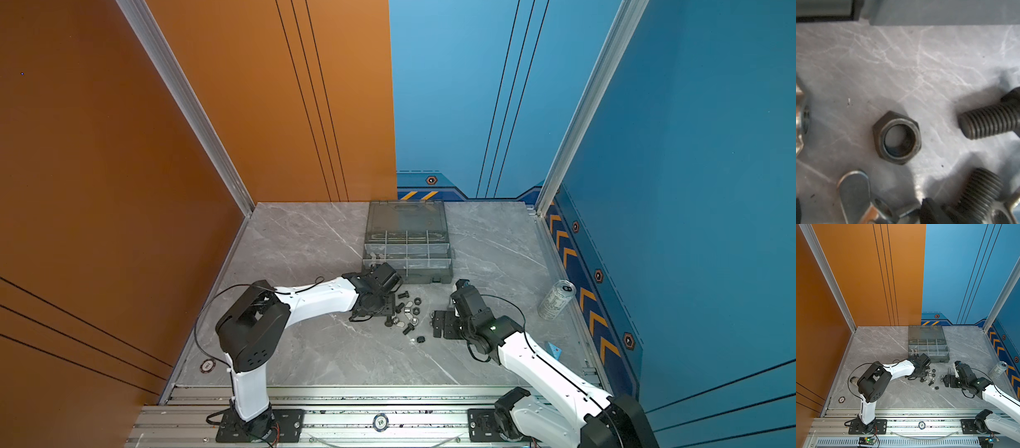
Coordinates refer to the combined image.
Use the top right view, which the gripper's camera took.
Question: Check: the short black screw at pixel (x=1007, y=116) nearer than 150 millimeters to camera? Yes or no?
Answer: Yes

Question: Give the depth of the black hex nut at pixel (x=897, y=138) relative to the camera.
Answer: 100 millimeters

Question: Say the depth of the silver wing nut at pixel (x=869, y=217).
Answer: 90 millimeters

